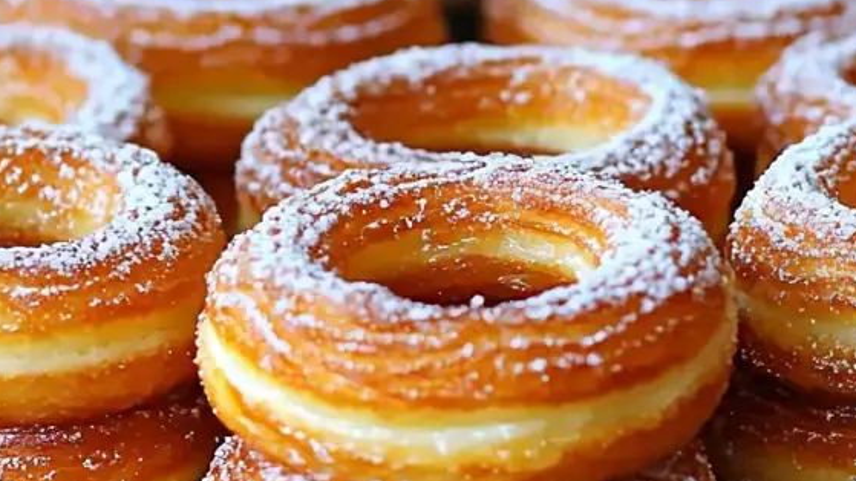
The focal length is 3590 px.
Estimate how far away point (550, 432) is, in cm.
53.7
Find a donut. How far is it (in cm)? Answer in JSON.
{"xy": [467, 334], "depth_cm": 53.6}
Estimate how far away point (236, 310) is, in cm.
55.4
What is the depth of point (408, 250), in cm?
57.6
